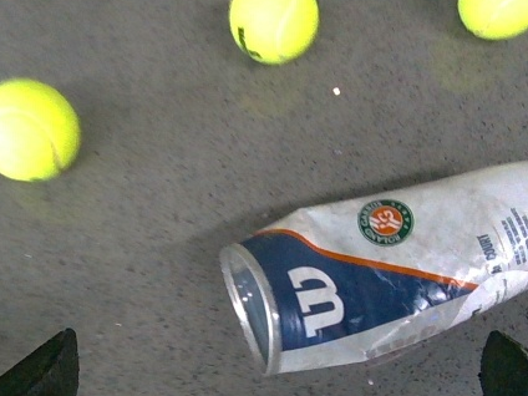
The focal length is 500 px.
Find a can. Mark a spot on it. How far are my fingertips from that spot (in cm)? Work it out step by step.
Where the fingertips would meet: pixel (271, 352), depth ≈ 10.2 cm
Can: pixel (351, 280), depth ≈ 25.1 cm
Ahead = object depth - fingertip depth = 25.1 - 10.2 = 14.9 cm
Right of the fingertips ≈ 5.3 cm
Down from the fingertips ≈ -0.5 cm
Straight-line distance = sqrt(ahead^2 + right^2 + down^2) = sqrt(14.9^2 + 5.3^2 + (-0.5)^2) = 15.8 cm
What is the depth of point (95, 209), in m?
0.347
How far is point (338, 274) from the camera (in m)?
0.252
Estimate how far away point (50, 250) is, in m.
0.333
